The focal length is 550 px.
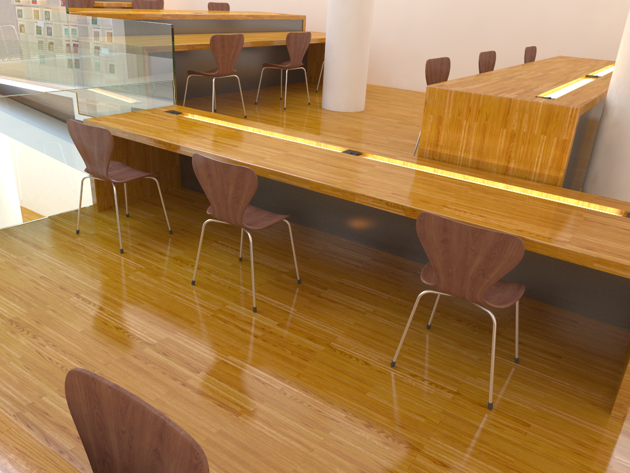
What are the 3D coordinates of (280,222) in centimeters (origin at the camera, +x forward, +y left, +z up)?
(361, 23, 9)

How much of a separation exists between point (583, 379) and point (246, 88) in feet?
15.9

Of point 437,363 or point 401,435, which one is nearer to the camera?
point 401,435

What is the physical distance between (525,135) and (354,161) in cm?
85

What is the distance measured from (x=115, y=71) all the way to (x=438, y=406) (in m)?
3.46

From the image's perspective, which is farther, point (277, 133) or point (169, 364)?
point (277, 133)

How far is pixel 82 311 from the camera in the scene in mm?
2498

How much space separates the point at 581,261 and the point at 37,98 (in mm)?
3003

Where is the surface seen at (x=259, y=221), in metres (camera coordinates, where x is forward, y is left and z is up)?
(2.64, 0.27, 0.07)

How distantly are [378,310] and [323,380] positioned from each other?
608 mm

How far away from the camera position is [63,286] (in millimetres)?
2695

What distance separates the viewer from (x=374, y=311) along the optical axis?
2641 millimetres

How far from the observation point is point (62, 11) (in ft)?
13.9

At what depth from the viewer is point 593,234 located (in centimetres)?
210

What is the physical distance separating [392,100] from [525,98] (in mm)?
3506

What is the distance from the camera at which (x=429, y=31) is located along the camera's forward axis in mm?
6435

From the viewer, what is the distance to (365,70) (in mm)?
5209

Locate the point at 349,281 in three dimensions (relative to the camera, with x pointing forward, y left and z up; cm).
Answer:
(291, -18, -24)

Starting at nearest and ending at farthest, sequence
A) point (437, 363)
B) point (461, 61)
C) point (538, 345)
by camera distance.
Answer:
point (437, 363) → point (538, 345) → point (461, 61)

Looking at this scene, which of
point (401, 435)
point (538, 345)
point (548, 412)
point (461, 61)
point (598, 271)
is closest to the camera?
point (401, 435)

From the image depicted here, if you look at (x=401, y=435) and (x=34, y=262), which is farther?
(x=34, y=262)

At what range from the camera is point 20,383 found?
204 centimetres

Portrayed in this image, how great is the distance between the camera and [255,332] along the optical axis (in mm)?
2428
